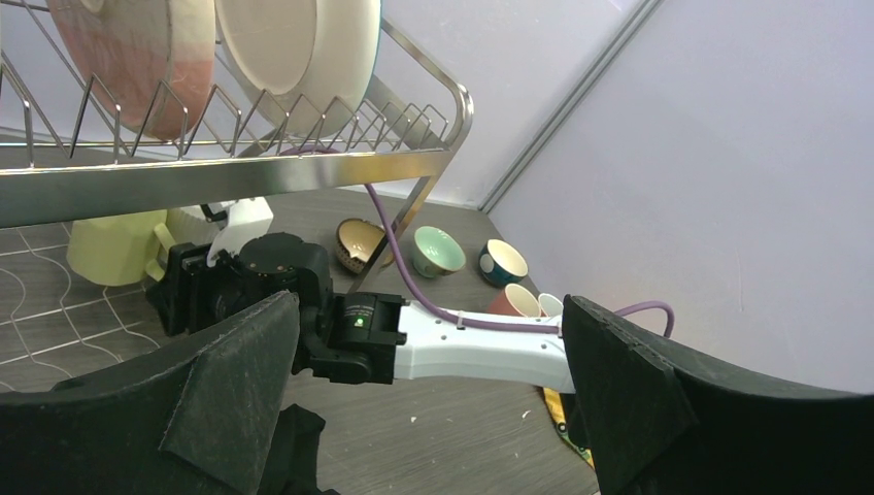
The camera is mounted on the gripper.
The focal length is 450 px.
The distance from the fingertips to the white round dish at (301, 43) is 24.3 cm.
